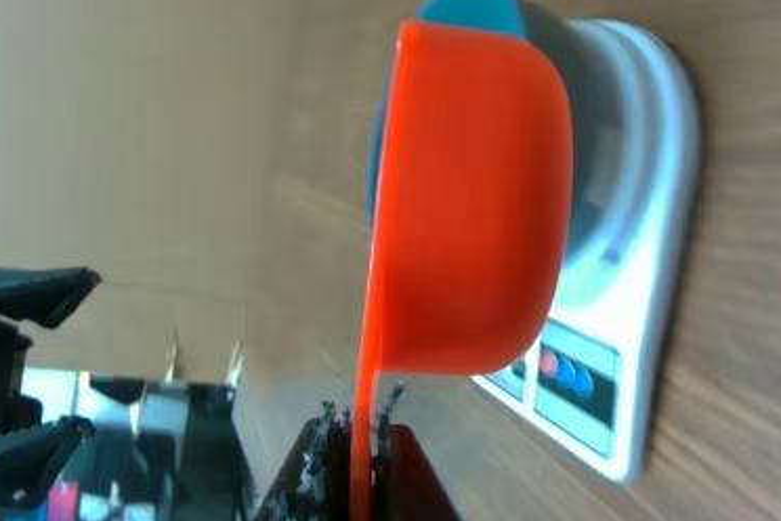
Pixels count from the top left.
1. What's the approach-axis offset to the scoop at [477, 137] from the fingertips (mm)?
25 millimetres
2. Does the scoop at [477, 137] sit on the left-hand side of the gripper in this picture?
nope
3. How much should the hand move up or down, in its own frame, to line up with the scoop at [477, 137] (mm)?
up: 38 millimetres
